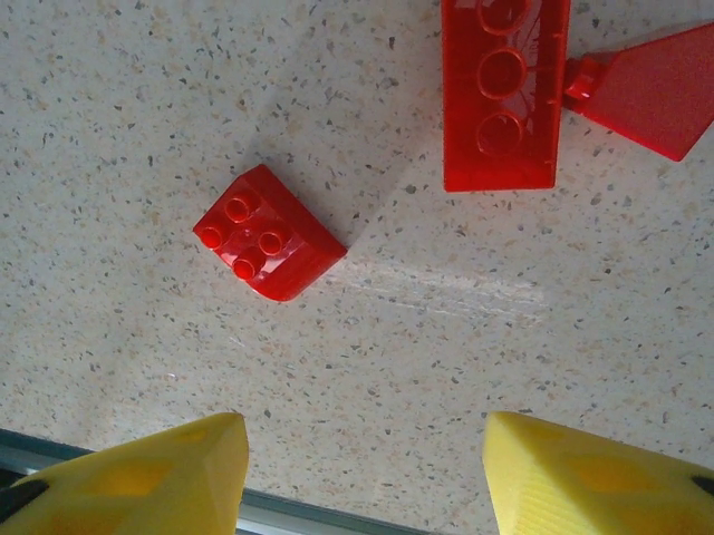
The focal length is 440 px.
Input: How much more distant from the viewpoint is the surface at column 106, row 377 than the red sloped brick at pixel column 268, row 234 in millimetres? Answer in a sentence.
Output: The surface at column 106, row 377 sits deeper in the scene than the red sloped brick at pixel column 268, row 234, by 84 mm.
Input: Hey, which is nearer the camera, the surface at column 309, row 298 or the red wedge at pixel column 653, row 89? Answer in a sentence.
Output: Between the red wedge at pixel column 653, row 89 and the surface at column 309, row 298, the nearer to the camera turns out to be the red wedge at pixel column 653, row 89.
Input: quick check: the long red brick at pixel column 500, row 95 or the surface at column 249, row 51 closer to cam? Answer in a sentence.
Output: Of the long red brick at pixel column 500, row 95 and the surface at column 249, row 51, the camera is closer to the long red brick at pixel column 500, row 95.
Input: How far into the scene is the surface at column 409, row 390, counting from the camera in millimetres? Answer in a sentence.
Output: Looking through the camera, the surface at column 409, row 390 is about 198 mm away.
